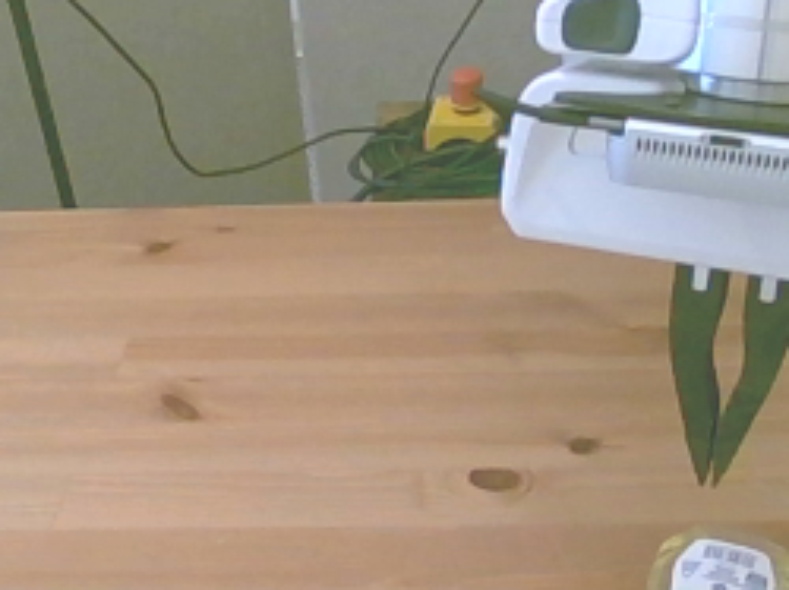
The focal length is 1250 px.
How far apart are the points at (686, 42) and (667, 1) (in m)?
0.017
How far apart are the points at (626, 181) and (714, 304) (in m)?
0.062
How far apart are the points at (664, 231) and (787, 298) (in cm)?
5.5
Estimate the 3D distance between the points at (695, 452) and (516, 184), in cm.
13.7
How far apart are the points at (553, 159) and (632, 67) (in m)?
0.050
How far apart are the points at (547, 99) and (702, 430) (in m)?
0.153
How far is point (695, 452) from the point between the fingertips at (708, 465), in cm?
1.5
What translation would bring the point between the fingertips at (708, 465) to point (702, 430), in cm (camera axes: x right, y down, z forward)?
-0.6, -1.7, -1.5
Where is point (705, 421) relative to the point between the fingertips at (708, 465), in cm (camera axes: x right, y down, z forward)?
-0.5, -2.1, -1.7
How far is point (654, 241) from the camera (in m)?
0.502
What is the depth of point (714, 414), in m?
0.520
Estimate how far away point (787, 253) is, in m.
0.483
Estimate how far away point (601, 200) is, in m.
0.506
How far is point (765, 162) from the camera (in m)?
0.480
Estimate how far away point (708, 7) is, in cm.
44.7
